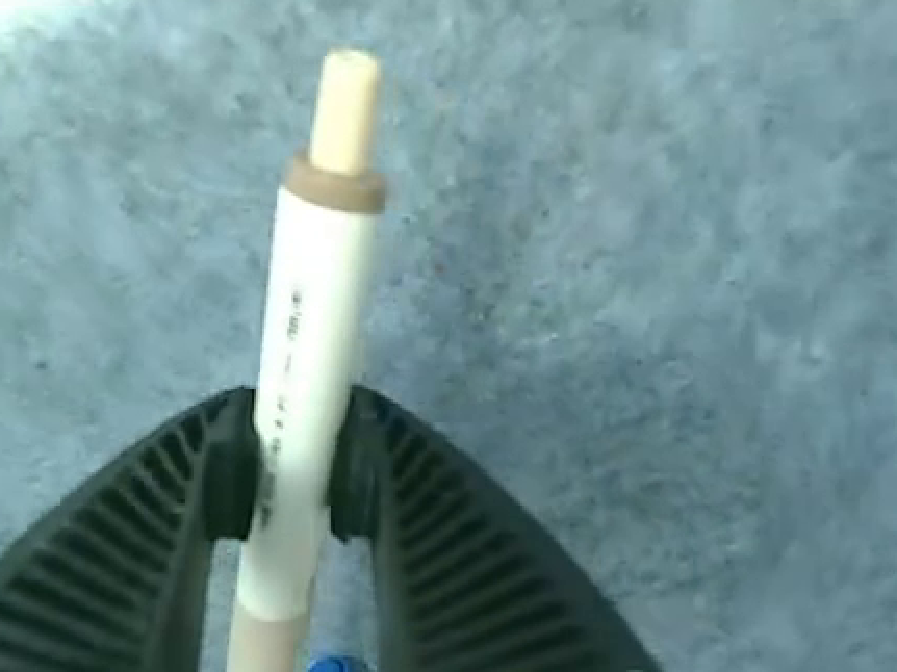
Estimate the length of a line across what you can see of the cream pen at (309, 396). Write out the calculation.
Real size ≈ 1.1 cm
Edge pixels: (259, 389), (345, 402)
Size in pixels = √((345 − 259)² + (402 − 389)²) = 87 px
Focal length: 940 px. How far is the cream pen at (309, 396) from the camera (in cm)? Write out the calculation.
Distance from the camera = focal length × real size ÷ size in pixels = 940 × 1.1 ÷ 87 = 11.9 cm
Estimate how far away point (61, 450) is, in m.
0.165
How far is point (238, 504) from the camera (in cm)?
11.7
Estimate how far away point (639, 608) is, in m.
0.178
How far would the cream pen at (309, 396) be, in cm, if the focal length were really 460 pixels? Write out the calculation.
Distance from the camera = focal length × real size ÷ size in pixels = 460 × 1.1 ÷ 87 = 5.8 cm
